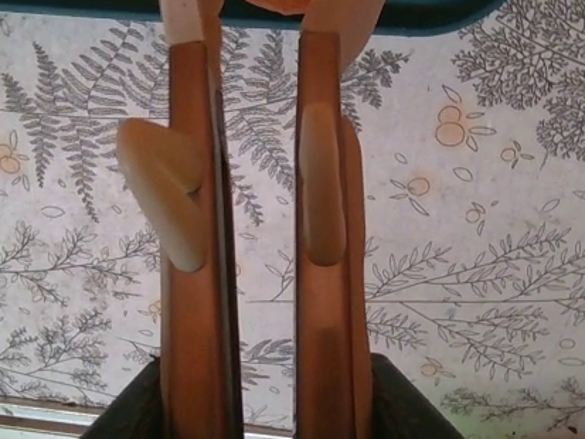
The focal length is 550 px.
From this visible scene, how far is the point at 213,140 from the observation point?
0.087 meters

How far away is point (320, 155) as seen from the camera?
0.277 ft

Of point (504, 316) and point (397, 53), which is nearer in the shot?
point (397, 53)

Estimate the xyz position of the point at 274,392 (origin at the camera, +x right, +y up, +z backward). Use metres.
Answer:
(-0.010, -0.087, -0.279)

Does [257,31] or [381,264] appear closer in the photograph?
[257,31]

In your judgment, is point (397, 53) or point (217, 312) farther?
point (397, 53)

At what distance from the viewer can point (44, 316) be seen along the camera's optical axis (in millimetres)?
262

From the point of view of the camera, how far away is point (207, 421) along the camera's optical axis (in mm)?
79

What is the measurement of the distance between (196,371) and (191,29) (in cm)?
5.7

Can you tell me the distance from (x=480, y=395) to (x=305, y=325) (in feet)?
0.737

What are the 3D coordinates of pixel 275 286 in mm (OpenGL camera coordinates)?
(-8, -30, -249)

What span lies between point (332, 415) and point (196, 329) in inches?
0.90

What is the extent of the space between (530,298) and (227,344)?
0.657ft

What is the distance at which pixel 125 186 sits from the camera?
0.749 feet

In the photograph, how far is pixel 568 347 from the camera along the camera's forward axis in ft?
0.852

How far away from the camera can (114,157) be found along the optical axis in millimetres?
222

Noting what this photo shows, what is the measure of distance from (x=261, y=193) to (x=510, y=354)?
0.456 ft

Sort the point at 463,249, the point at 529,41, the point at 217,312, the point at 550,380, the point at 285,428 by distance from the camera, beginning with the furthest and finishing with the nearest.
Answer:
the point at 285,428 → the point at 550,380 → the point at 463,249 → the point at 529,41 → the point at 217,312

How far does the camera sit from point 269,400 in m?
0.282

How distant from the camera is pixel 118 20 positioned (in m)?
0.196

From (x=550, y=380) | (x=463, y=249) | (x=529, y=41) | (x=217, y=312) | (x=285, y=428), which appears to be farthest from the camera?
(x=285, y=428)

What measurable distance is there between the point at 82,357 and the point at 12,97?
5.28 inches

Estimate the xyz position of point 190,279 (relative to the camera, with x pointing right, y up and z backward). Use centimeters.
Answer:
(-1.6, -0.9, -8.3)
